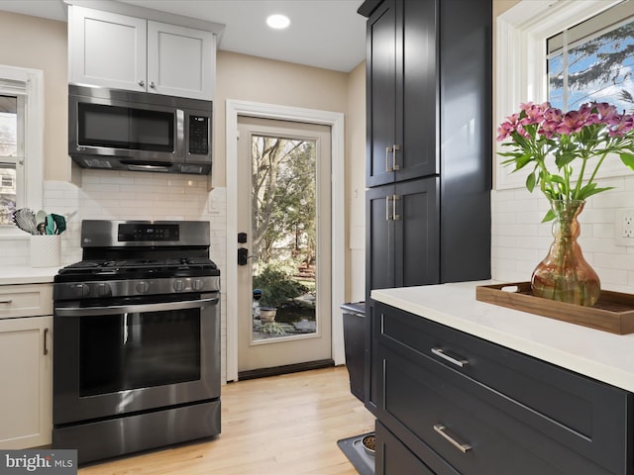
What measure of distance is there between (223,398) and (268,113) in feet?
7.19

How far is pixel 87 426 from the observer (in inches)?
73.8

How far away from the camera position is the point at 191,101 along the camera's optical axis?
2.36 metres

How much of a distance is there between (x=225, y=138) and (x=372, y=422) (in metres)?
2.26

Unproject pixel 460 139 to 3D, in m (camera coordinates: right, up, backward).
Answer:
(0.62, 0.43, -1.60)

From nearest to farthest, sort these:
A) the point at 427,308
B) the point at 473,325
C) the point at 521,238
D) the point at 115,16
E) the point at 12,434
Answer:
1. the point at 473,325
2. the point at 427,308
3. the point at 521,238
4. the point at 12,434
5. the point at 115,16

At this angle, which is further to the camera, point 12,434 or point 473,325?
point 12,434

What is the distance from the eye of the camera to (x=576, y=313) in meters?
0.88

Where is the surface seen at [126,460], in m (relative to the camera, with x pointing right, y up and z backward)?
(-1.00, -1.17, -1.92)

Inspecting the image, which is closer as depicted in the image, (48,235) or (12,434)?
(12,434)

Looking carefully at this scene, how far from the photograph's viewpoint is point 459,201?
160cm

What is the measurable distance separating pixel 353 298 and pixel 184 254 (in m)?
1.45

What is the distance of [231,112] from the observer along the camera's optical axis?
112 inches

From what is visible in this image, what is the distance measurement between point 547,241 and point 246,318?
7.41 ft

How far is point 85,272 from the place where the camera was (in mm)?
1908

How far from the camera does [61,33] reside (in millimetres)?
2438

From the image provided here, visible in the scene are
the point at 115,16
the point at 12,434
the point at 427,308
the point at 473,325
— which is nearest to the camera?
the point at 473,325

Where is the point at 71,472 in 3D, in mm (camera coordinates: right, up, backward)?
(-1186, -1138, -1773)

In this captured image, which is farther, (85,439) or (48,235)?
(48,235)

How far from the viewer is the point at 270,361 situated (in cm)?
308

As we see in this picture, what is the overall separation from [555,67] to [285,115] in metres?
1.95

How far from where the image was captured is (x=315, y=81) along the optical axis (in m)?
3.11

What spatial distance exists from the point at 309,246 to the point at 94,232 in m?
1.62
